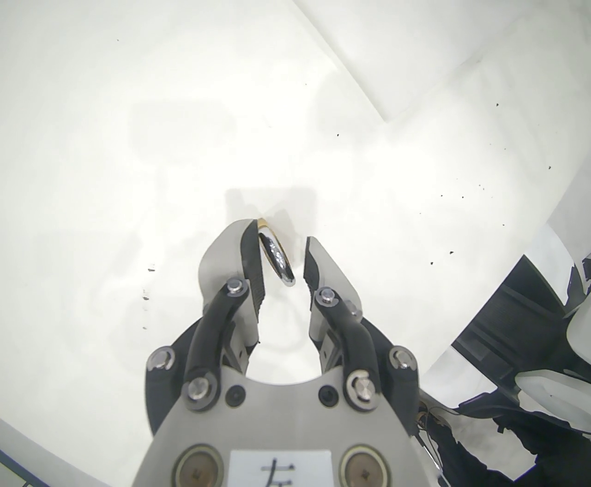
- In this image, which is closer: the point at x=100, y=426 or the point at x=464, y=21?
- The point at x=464, y=21
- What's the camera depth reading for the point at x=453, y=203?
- Roughly 7.2 inches
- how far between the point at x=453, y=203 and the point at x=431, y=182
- Roughly 1.1 inches
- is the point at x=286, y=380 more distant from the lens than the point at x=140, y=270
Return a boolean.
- True
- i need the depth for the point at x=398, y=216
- Roughly 7.1 inches
